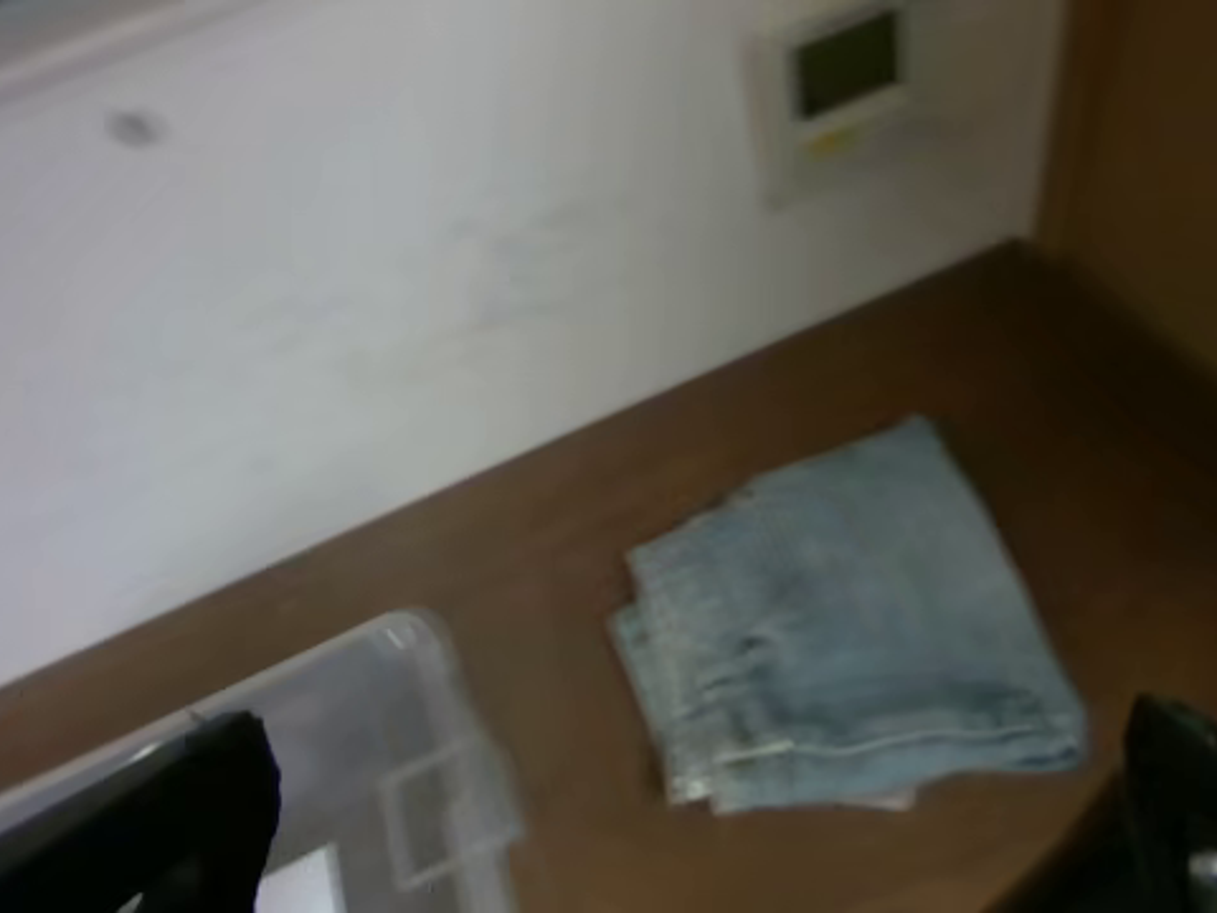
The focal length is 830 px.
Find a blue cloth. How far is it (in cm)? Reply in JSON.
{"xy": [843, 670], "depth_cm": 47.3}
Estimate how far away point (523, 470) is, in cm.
66.7
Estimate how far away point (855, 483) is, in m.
0.552
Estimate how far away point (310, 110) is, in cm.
45.1
